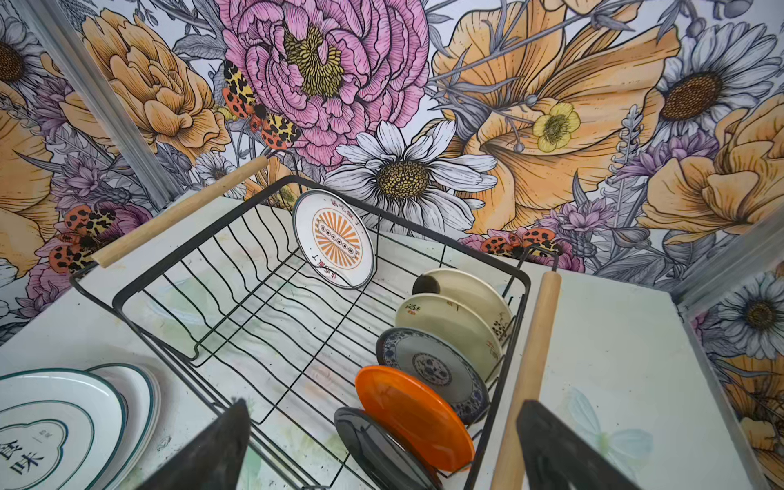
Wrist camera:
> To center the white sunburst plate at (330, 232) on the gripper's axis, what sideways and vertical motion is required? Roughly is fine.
9 centimeters left; 9 centimeters down
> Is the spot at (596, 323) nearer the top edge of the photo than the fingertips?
Yes
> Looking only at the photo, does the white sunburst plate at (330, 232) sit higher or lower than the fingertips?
Higher
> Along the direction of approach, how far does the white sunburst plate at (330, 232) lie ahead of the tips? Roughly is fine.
Approximately 39 centimeters
